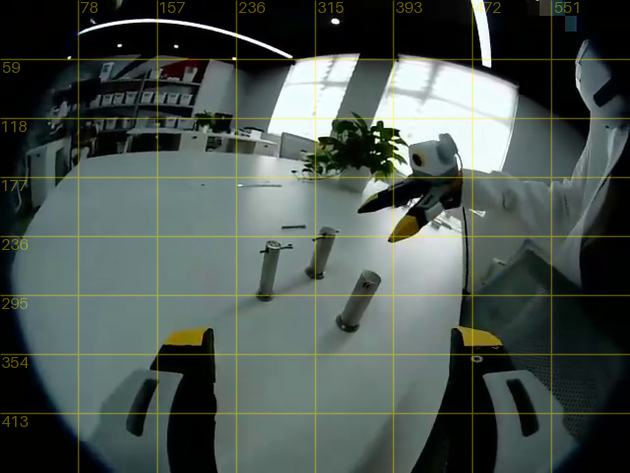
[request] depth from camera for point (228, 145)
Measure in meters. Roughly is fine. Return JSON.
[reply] {"estimate_m": 3.3}
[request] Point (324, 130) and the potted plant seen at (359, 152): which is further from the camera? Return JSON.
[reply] {"estimate": "point (324, 130)"}
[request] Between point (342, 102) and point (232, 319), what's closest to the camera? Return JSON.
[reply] {"estimate": "point (232, 319)"}
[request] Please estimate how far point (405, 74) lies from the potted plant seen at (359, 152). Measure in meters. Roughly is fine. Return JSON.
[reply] {"estimate_m": 2.4}
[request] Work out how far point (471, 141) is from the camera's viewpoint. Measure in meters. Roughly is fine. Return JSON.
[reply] {"estimate_m": 1.8}
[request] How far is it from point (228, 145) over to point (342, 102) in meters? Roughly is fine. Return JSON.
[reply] {"estimate_m": 2.2}
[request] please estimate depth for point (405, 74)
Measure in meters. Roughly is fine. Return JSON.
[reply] {"estimate_m": 2.0}
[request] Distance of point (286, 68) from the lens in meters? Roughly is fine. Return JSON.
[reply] {"estimate_m": 3.3}
